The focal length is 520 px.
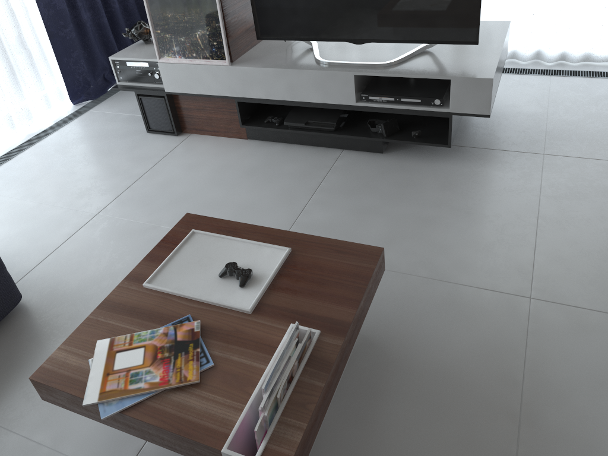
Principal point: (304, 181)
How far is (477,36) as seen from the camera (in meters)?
2.54

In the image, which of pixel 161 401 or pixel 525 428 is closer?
pixel 161 401

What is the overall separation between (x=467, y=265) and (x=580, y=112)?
5.09 ft

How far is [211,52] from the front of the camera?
9.77 feet

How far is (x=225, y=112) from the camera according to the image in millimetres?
3228

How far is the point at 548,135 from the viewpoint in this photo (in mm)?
2916

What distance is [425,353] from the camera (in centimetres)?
180

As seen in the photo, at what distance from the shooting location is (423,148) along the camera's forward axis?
116 inches

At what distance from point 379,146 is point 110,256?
151 cm

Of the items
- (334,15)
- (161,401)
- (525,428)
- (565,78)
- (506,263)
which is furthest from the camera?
(565,78)

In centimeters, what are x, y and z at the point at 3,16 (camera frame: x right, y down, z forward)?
(-200, -109, 349)

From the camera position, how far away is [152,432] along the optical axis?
4.36ft

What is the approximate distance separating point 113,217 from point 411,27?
5.94 feet

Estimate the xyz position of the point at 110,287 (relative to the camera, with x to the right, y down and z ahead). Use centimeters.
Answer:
(-84, 46, 226)

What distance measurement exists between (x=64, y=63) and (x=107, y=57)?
46 centimetres

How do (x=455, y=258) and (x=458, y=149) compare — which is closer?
(x=455, y=258)

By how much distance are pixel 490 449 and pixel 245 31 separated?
2.46 meters

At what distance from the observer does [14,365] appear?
77.1 inches

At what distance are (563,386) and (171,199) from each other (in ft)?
6.52

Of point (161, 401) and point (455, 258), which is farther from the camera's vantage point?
point (455, 258)

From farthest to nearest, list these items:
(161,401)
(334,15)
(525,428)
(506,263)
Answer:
(334,15), (506,263), (525,428), (161,401)

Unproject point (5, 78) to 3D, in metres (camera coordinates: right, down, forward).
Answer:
(-2.03, -0.70, 3.56)

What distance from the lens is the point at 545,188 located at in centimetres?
251
